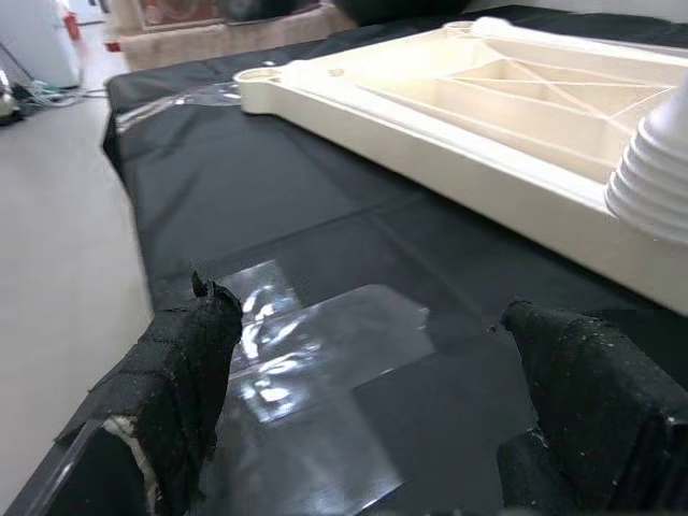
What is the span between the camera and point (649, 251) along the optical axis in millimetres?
212

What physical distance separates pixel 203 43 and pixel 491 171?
2.934ft

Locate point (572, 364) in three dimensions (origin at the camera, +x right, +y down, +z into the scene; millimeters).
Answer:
(40, 19, 77)

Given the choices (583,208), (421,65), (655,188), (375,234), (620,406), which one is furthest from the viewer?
(421,65)

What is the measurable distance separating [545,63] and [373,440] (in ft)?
1.612

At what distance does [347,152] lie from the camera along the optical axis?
38.9 centimetres

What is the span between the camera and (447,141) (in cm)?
30.9

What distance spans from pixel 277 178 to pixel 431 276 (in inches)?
6.65

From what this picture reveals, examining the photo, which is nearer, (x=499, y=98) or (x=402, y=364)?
(x=402, y=364)

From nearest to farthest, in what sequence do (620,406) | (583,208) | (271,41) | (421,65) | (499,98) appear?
(620,406) → (583,208) → (499,98) → (421,65) → (271,41)

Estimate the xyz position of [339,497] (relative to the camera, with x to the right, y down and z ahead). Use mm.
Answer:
(-3, 87, 159)

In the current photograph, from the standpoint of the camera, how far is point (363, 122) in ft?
1.184

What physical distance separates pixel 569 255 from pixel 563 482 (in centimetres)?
19.5

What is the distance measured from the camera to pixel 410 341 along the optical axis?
21.3 cm

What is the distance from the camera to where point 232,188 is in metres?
0.351

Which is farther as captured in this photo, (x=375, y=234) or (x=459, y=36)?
(x=459, y=36)

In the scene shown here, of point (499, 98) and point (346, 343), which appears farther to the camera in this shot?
point (499, 98)

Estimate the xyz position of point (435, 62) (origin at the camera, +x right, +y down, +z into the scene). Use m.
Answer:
(0.111, -0.245, 0.547)

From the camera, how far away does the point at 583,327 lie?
3.07 inches

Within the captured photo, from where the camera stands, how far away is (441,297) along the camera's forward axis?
0.774 feet

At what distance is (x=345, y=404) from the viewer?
189 millimetres

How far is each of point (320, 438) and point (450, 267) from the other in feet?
0.411

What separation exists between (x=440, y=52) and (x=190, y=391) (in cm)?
57.9
